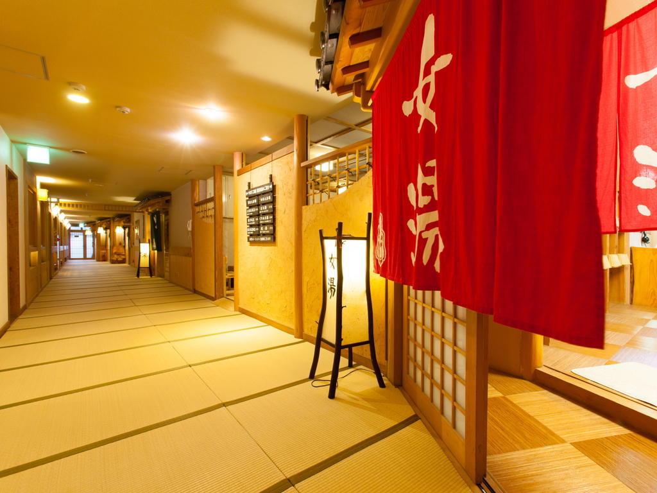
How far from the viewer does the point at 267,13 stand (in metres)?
2.17

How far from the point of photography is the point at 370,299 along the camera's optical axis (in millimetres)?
2434

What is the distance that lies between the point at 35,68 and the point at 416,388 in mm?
4345

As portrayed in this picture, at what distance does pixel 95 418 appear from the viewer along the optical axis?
203 centimetres

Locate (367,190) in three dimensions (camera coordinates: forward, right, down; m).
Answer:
(2.82, 0.38, -0.53)

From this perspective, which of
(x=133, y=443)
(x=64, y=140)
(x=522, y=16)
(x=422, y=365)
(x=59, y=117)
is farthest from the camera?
(x=64, y=140)

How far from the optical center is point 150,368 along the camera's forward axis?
287 cm

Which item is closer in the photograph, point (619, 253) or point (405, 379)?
point (405, 379)

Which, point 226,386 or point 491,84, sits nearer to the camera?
point 491,84

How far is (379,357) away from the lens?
2.82 metres

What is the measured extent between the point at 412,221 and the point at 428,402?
4.21ft

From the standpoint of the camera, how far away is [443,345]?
1875 millimetres

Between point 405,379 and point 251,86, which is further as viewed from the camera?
point 251,86

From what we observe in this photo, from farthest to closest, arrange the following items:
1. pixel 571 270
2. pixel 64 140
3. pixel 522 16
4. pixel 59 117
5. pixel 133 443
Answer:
pixel 64 140 > pixel 59 117 > pixel 133 443 > pixel 522 16 > pixel 571 270

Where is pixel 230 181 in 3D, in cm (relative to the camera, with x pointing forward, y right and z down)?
(729, -242, -161)

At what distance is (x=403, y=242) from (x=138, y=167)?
22.1ft

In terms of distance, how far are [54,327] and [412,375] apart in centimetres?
504

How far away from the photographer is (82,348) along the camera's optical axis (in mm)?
3391

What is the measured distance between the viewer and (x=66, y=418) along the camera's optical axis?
202 cm

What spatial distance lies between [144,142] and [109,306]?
329 centimetres

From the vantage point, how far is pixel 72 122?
3.97 metres

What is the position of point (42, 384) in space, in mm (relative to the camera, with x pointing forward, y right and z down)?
(2514, -2440, 1178)

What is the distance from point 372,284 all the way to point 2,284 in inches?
198
